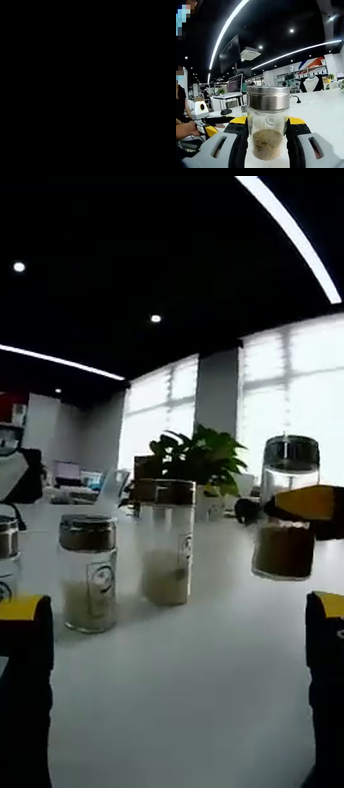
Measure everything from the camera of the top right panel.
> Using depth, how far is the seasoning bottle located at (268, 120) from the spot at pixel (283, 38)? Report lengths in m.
3.58 meters.
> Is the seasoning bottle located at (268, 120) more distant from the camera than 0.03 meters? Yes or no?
Yes.
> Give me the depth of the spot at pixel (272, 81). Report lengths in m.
6.30 meters.
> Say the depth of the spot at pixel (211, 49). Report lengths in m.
2.70 meters.
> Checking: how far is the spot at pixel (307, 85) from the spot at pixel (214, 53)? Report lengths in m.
3.34 meters.
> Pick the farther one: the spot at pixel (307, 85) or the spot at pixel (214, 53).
The spot at pixel (214, 53).
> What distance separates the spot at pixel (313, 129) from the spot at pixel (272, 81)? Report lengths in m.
6.22 meters.
